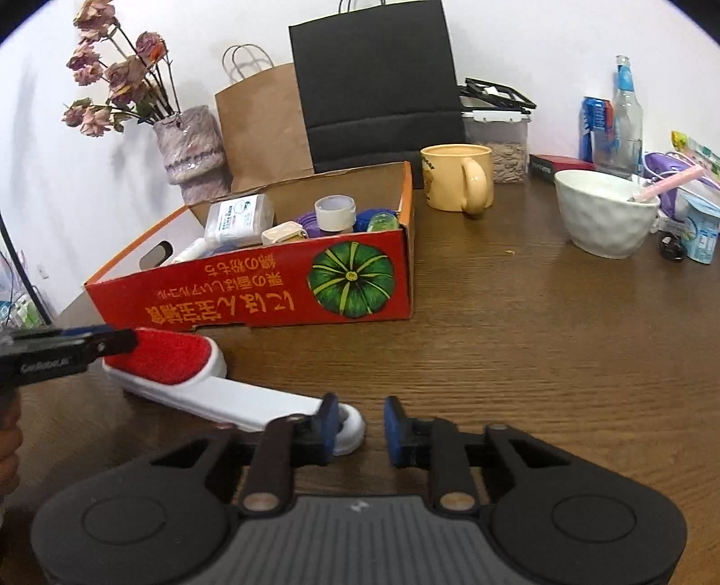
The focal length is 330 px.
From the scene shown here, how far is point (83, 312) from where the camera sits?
0.395 m

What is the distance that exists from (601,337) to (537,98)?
0.528 meters

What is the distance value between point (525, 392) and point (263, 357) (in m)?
0.177

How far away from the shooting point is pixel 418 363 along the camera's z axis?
0.681 feet

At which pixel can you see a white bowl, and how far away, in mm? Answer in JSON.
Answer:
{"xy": [605, 221], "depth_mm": 235}

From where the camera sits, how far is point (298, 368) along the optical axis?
0.221 metres

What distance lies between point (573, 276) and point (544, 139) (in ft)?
1.423

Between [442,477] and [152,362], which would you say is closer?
[442,477]

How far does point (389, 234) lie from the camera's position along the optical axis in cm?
19.9

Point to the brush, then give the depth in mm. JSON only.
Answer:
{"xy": [216, 396], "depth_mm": 181}

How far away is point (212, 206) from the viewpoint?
1.340 feet

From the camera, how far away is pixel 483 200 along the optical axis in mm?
345

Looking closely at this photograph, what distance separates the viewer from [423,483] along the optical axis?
14.3cm

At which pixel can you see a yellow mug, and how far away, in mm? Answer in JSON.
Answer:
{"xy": [457, 178], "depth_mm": 371}

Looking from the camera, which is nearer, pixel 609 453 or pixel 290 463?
pixel 290 463

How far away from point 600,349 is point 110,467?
34.5 centimetres

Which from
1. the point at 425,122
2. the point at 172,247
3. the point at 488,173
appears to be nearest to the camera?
the point at 488,173

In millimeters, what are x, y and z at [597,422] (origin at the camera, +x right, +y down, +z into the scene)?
(129, 54, 144)

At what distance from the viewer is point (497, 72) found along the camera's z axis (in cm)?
44.2

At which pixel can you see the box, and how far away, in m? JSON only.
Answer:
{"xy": [270, 297], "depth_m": 0.242}

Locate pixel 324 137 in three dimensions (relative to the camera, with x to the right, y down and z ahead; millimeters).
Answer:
(-62, -311, 495)
